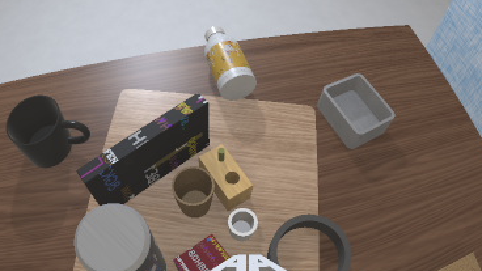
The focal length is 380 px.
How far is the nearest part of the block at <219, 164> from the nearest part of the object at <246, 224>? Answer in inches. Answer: 0.4 inches
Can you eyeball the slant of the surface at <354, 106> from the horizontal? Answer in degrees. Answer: 0°
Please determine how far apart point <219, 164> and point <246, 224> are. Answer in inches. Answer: 3.0 inches
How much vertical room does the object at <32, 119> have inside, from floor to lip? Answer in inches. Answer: 2.4 inches
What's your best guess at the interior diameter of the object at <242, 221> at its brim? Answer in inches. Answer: 1.0 inches
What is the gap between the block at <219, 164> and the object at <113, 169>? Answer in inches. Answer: 0.8 inches
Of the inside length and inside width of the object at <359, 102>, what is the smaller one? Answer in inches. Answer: 2.5 inches
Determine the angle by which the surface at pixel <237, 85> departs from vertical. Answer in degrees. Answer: 0°
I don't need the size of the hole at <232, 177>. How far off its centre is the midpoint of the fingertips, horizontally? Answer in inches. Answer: 6.0 inches
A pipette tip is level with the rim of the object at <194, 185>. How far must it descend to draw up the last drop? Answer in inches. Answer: 1.9 inches
